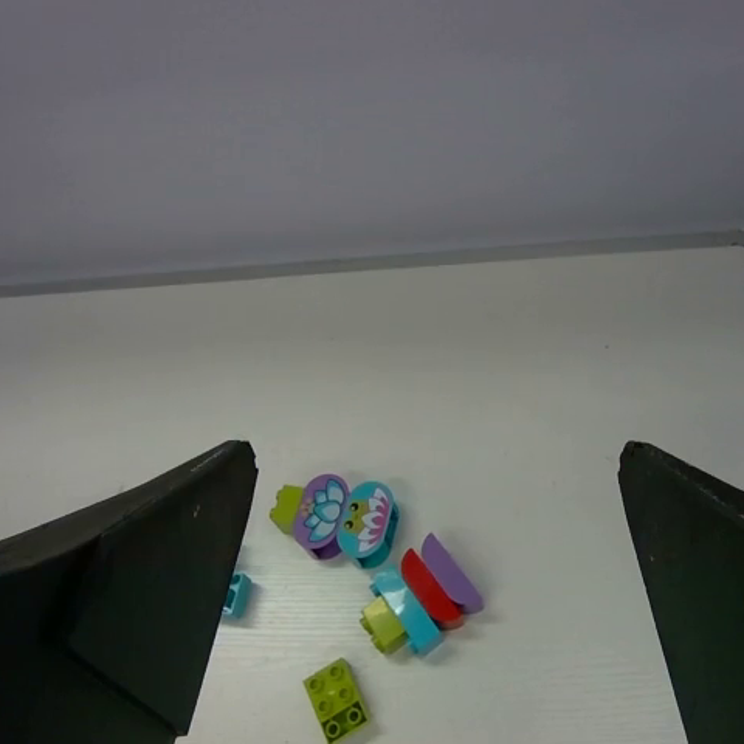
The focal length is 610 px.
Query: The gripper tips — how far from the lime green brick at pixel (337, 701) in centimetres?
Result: 35 cm
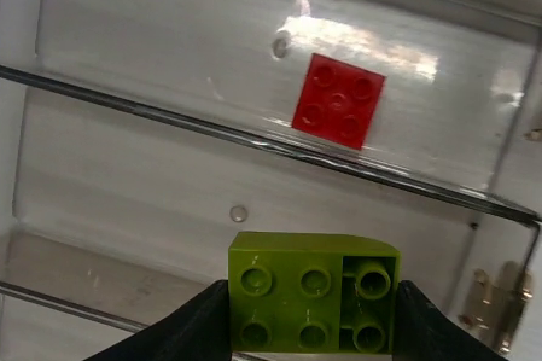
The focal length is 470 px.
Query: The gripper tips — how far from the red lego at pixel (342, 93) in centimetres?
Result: 9 cm
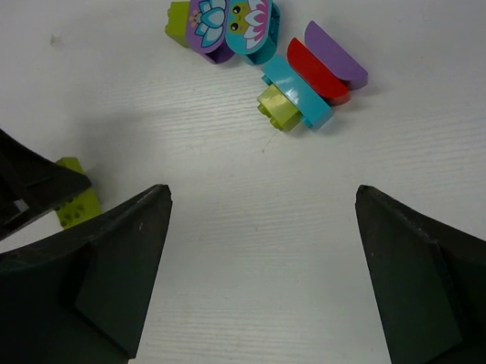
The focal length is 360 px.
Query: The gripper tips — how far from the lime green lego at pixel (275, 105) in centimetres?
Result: 15 cm
